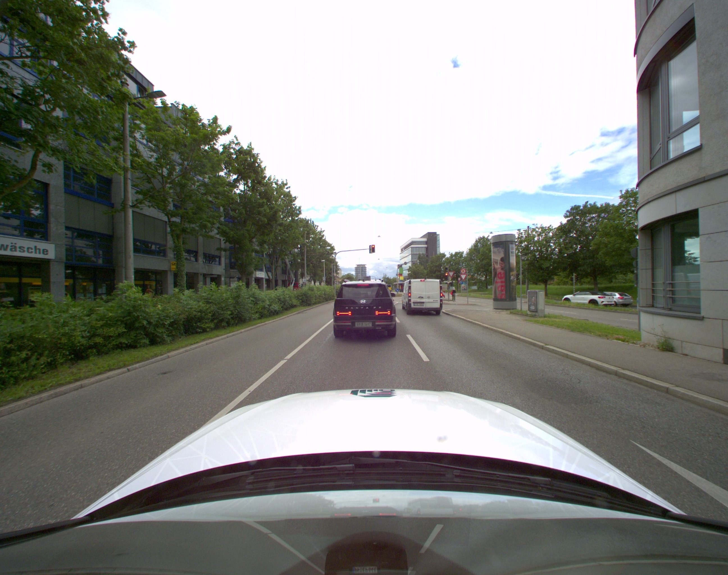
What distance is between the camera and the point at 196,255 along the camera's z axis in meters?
24.4

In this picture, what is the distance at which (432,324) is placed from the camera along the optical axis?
10783mm

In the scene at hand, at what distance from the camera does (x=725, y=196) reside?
463cm

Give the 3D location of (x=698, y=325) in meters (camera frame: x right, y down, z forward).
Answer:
(6.13, 0.74, 5.08)

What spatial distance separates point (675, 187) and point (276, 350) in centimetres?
925

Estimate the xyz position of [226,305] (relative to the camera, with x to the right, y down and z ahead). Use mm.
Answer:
(-5351, 737, 10246)

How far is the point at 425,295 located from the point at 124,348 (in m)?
11.8

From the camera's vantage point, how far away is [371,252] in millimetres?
32470

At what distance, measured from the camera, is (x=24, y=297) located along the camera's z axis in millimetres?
14189

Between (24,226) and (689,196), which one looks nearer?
(689,196)

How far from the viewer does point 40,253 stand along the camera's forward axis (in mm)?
12584

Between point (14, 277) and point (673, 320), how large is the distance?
25638 mm

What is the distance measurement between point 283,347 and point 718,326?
8745 mm

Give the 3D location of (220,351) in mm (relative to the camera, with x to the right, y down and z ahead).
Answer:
(-3839, 1684, 7036)

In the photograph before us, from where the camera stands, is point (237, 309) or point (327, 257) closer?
point (237, 309)

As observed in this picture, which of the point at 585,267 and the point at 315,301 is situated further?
the point at 585,267

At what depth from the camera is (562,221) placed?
38.7 metres

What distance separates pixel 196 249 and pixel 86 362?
862 inches

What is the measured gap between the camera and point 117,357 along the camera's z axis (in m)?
5.84

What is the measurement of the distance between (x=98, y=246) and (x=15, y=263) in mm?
3214

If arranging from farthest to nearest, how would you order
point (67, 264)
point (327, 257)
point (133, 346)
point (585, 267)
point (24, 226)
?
point (327, 257) → point (585, 267) → point (67, 264) → point (24, 226) → point (133, 346)

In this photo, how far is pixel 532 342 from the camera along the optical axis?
23.1ft

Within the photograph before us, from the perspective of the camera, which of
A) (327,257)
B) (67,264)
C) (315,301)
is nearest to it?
(67,264)
